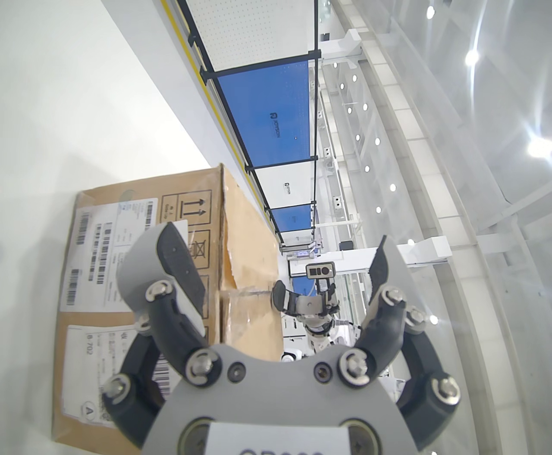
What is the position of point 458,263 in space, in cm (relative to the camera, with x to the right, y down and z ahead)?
(372.3, 74.7, 415.6)

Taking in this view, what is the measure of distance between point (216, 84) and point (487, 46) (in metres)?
4.670

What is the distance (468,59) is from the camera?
11.592ft

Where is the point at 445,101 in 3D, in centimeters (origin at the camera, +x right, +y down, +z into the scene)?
(378.9, -292.2, 446.1)

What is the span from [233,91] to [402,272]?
262.1cm

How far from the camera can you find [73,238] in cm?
19.2

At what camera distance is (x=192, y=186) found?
181mm

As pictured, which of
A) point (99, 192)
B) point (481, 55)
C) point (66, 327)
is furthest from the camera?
point (481, 55)

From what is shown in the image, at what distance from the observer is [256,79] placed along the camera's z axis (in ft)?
6.770

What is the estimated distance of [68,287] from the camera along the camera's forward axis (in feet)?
0.574

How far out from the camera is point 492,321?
3756 millimetres

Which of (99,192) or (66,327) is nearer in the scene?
(66,327)

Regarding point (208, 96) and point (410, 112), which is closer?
point (208, 96)

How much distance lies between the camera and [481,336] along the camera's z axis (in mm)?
3719

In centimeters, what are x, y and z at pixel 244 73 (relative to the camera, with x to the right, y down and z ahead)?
(-36.8, -155.0, 200.6)

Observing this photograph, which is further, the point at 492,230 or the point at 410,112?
the point at 410,112

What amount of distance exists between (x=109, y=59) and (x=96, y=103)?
2.98 inches

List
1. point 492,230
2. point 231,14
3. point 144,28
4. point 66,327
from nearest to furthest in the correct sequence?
point 66,327 → point 144,28 → point 231,14 → point 492,230

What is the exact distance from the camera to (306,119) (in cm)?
249.3

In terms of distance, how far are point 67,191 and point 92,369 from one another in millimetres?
170

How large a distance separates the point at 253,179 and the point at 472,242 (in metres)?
4.773

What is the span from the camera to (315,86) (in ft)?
7.046

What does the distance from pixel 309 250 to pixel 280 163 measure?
3029mm
